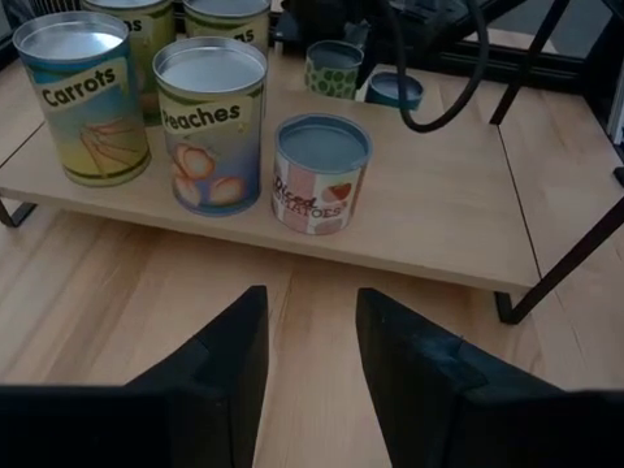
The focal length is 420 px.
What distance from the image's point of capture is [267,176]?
33.5 cm

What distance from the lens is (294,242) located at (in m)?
0.294

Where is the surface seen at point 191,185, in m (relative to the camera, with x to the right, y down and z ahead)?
(-0.083, -0.033, 0.283)

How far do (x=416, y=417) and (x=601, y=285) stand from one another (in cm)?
37.1

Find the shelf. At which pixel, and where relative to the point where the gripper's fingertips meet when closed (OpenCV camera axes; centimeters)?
[434,209], offset (9.3, -3.9, 22.6)

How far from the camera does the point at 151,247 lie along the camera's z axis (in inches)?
12.77

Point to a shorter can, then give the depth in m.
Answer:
(317, 172), 0.255 m

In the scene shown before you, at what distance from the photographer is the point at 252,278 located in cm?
31.9

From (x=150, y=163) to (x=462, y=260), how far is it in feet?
0.815

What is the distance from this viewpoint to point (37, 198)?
0.294 m

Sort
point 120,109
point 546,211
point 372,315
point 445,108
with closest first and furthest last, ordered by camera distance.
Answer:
point 372,315, point 120,109, point 546,211, point 445,108

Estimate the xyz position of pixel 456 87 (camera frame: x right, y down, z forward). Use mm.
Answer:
(188, -191, 566)

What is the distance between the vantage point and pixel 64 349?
0.259 m

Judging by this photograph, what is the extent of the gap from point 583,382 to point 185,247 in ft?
0.998

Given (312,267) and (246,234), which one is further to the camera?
(312,267)

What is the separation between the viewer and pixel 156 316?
0.936 ft

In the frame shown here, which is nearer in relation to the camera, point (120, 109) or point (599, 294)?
point (120, 109)

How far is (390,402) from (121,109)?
27.0 cm

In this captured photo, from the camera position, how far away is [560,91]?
595mm
